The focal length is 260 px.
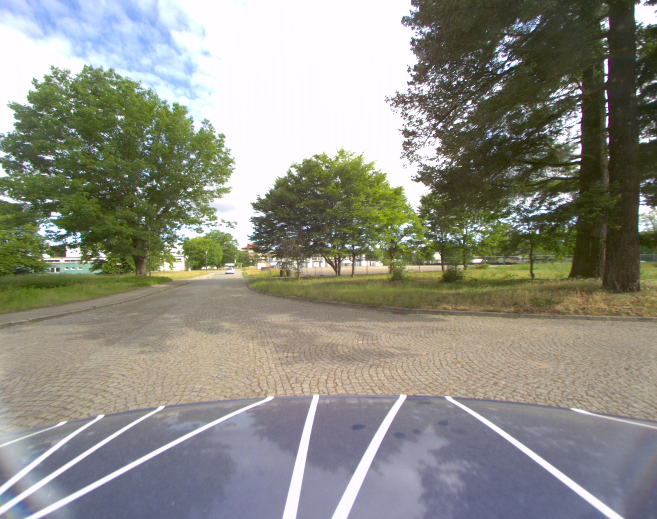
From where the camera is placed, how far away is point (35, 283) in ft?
77.6

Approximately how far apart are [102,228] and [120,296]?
5143 mm

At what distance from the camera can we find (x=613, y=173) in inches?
336

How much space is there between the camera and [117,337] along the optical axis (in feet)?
19.8

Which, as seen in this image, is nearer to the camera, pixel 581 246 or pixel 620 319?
pixel 620 319

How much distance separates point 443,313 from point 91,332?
1021 cm

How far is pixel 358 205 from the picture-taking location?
22.3 meters

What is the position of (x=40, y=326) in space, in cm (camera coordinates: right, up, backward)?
(-948, -220, -796)

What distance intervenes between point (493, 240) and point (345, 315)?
26.6m

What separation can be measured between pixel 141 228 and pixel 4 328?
14.6 m

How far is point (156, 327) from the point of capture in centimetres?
696

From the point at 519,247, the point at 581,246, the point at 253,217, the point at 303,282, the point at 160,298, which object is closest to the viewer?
the point at 581,246

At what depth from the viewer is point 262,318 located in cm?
815

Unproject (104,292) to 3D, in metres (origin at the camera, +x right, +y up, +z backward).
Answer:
(-13.58, -1.98, -14.89)

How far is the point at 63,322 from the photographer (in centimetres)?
834

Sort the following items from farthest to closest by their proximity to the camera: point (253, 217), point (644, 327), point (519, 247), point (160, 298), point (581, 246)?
point (253, 217) → point (519, 247) → point (160, 298) → point (581, 246) → point (644, 327)

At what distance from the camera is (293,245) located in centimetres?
1987

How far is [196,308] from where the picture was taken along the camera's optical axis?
33.6 feet

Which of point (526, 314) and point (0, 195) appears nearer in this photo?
point (526, 314)

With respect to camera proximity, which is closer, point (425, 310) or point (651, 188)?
point (425, 310)

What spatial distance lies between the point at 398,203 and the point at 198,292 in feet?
56.4

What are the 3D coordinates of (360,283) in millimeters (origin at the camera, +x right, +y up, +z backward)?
(2082, -1600, -17358)

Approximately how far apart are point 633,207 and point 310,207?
53.9 feet
